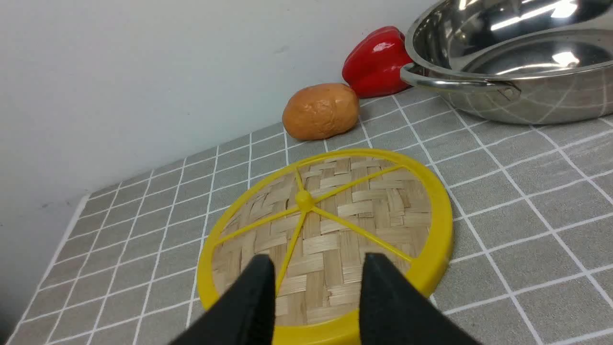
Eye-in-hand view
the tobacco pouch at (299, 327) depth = tobacco pouch not visible
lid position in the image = (345, 211)
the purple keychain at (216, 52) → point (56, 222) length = no purple keychain in this image
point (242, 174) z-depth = 50 centimetres
